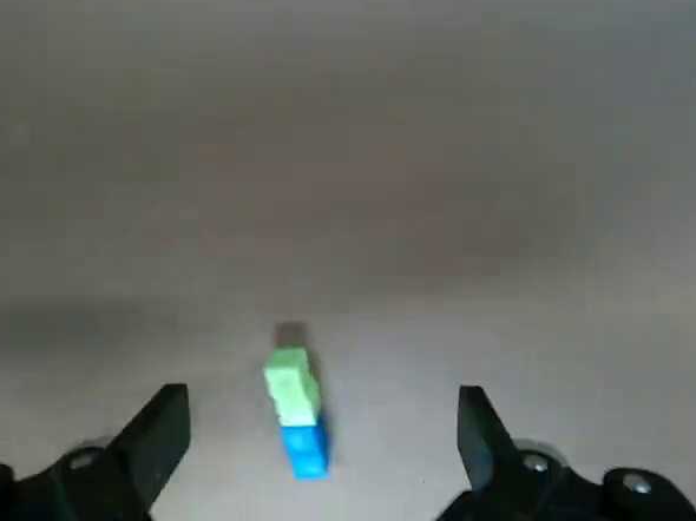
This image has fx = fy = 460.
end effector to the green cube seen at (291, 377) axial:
9.4 centimetres
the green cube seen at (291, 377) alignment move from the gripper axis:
2.6 centimetres left, 3.6 centimetres down
